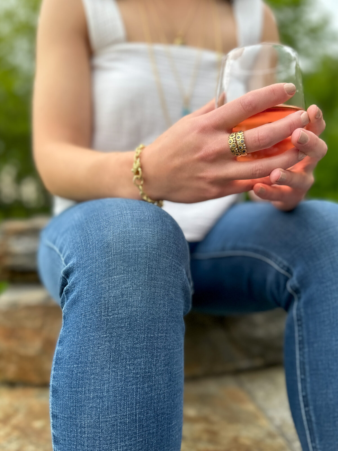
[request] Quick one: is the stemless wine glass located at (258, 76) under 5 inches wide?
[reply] yes
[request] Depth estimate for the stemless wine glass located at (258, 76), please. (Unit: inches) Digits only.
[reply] 24.0
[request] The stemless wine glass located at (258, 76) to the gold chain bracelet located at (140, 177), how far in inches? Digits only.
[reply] 6.3
